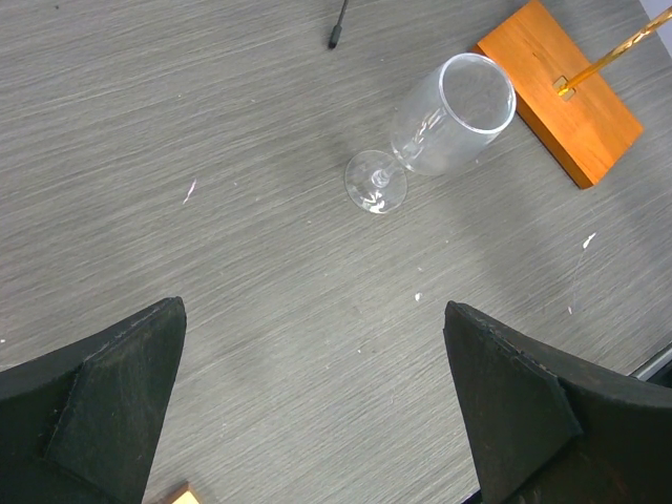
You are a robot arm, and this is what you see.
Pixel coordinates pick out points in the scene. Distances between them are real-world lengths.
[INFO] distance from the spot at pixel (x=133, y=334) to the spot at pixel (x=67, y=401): 3.0 cm.
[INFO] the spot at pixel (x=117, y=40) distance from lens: 41.5 cm.
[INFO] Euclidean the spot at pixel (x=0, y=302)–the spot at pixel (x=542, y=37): 62.4 cm.
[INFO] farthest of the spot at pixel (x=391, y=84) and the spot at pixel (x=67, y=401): The spot at pixel (x=391, y=84).
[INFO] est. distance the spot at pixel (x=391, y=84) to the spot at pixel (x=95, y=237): 33.6 cm.
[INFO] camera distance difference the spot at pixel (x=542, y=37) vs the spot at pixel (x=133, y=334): 43.7 cm.
